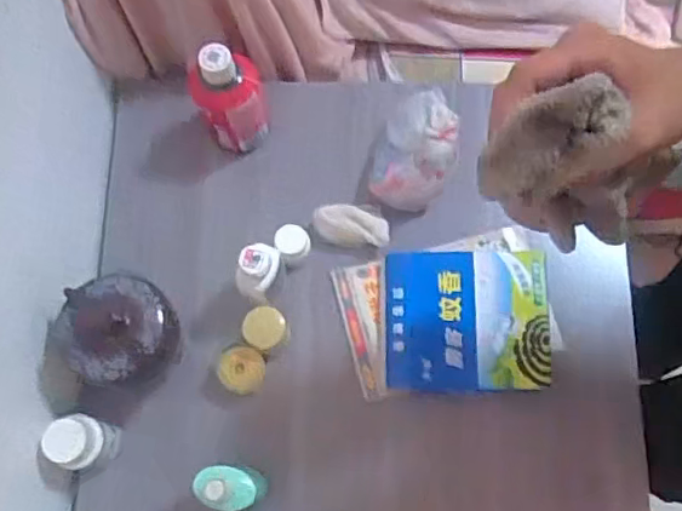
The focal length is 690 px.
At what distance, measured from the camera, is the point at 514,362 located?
67.2 cm

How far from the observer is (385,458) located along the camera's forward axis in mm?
677

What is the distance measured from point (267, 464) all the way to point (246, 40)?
0.456m

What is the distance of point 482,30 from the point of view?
96.3cm

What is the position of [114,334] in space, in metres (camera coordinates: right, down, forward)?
(-0.192, 0.067, 0.594)

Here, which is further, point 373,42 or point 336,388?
point 373,42

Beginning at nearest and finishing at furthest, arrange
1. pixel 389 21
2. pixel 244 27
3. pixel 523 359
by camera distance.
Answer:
pixel 523 359, pixel 244 27, pixel 389 21

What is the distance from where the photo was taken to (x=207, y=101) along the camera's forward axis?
2.367 feet

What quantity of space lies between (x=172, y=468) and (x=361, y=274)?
26.6cm

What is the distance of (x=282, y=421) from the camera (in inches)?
26.82

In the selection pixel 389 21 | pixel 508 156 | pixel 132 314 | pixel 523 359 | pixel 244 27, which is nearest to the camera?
pixel 508 156

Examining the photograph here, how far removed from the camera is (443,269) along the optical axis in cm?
70.5

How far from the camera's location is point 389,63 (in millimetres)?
977

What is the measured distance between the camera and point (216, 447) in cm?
67.6

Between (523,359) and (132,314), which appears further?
(523,359)

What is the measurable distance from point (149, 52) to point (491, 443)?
1.828ft

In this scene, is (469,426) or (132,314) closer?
(132,314)

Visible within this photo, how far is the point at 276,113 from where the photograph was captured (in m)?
0.781

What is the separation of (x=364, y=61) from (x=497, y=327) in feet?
1.507

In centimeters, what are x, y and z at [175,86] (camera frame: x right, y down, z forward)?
(-18.8, -19.1, 80.1)

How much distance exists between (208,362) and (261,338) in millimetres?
84

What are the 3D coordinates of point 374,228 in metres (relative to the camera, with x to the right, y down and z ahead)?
(0.035, -0.028, 0.720)

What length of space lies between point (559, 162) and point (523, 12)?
2.170ft
